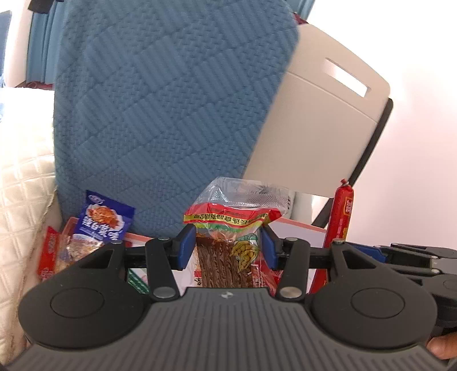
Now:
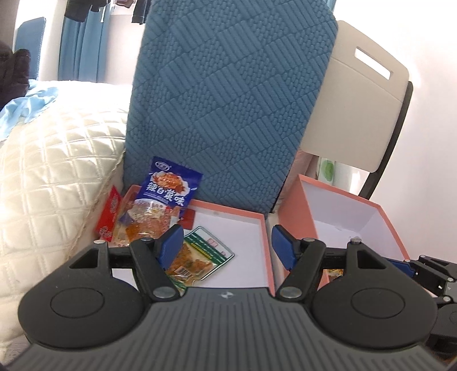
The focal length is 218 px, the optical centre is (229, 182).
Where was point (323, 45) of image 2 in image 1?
[274, 63]
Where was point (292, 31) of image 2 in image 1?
[231, 45]
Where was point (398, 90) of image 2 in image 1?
[373, 109]
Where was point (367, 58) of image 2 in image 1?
[338, 71]
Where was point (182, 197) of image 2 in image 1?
[116, 232]
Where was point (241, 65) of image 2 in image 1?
[163, 95]
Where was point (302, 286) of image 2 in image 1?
on the gripper
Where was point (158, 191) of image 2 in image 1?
[93, 227]
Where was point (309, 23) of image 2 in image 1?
[257, 32]
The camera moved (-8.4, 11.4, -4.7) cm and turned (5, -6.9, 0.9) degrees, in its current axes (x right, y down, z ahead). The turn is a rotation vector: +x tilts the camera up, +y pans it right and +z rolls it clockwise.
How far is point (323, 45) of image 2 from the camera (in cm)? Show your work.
In image 1: (274, 63)
Lens distortion: too large to triangulate
Depth by eye ≈ 32.8 cm
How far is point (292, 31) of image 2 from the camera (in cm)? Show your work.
In image 1: (231, 45)
Lens distortion: too large to triangulate
Depth by eye ≈ 31.9 cm
